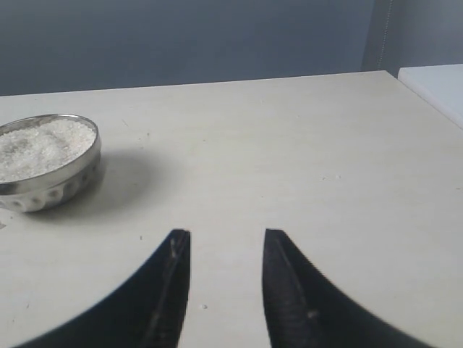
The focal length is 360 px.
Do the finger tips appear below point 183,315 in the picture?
no
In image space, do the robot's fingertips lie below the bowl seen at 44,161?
yes
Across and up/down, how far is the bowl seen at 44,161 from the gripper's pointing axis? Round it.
left 19cm and down 6cm
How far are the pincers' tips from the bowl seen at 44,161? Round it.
32cm
